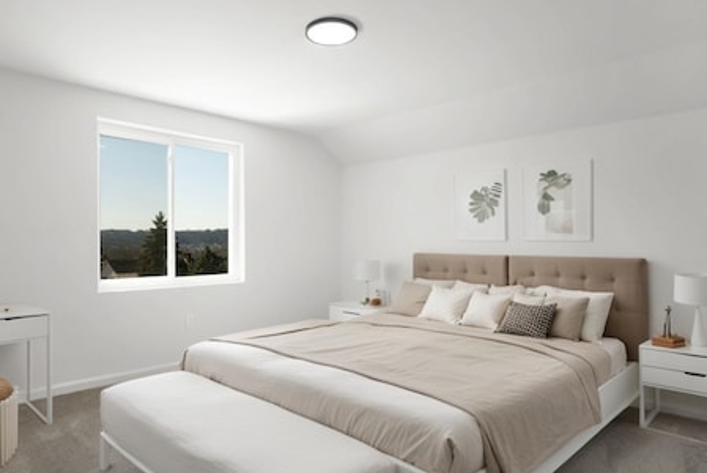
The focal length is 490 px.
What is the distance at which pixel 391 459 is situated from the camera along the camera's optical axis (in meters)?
1.87

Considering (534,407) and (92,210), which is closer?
(534,407)

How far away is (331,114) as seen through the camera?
178 inches

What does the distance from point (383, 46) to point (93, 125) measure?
2374 millimetres

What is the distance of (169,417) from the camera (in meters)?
2.13

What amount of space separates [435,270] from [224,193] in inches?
87.4

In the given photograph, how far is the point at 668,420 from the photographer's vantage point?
3.45 metres

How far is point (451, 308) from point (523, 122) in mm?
1642

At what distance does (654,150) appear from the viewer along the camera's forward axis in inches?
146

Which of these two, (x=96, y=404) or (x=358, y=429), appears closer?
(x=358, y=429)

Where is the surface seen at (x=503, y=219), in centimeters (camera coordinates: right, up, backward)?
(131, 15, -443)

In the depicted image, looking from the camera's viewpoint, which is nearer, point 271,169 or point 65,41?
point 65,41

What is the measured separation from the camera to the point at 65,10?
241 centimetres

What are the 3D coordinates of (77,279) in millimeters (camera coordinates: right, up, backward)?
(-2144, -336, -3617)

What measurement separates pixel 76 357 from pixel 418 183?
346cm

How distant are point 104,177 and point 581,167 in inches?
155

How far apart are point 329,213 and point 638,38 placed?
135 inches

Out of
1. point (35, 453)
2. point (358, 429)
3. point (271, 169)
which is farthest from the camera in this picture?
point (271, 169)

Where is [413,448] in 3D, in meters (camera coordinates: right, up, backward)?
(0.22, -0.80, -1.88)

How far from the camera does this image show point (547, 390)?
8.02 ft

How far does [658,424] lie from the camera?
3358mm

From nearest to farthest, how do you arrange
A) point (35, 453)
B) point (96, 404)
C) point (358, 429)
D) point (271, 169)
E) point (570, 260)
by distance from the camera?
point (358, 429), point (35, 453), point (96, 404), point (570, 260), point (271, 169)

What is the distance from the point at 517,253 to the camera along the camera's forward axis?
438 cm
